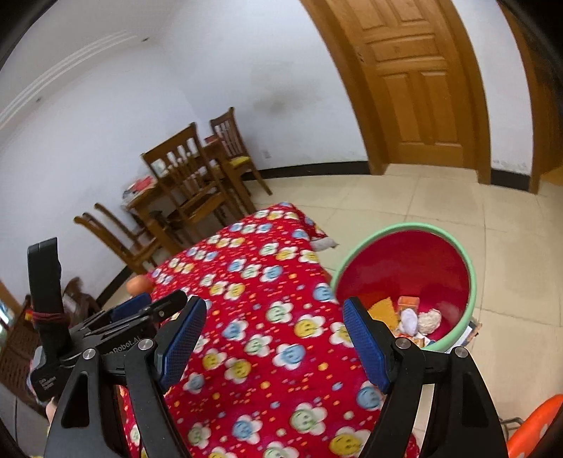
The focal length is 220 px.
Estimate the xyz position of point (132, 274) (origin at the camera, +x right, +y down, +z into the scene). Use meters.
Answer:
(-1.809, 0.533, 2.161)

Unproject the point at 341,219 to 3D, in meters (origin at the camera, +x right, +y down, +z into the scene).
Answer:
(0.377, -0.063, 1.354)

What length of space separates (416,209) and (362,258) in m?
1.005

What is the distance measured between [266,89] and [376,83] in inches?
36.63

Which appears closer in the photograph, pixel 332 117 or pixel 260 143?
pixel 332 117

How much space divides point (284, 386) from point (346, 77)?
1636mm

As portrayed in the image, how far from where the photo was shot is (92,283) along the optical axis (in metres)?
1.806

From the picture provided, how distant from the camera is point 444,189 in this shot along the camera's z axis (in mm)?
1128

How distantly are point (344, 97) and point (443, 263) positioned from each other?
1.443m

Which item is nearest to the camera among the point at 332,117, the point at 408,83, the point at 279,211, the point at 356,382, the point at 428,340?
the point at 356,382

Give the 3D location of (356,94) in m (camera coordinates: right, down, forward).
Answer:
(0.522, -0.941, 1.248)

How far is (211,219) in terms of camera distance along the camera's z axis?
2177 mm

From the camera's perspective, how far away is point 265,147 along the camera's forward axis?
2.183m

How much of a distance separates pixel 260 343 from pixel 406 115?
171.7cm

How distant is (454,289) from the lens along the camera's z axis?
0.287 m

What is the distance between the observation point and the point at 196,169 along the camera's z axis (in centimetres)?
131.0

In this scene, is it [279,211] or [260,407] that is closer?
[260,407]

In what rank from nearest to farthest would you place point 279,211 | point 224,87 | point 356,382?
point 356,382, point 279,211, point 224,87

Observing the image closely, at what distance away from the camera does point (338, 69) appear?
1.176 m

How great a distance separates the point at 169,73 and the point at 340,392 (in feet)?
10.841

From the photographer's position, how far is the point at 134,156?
2.007 meters

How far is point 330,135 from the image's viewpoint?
1641mm
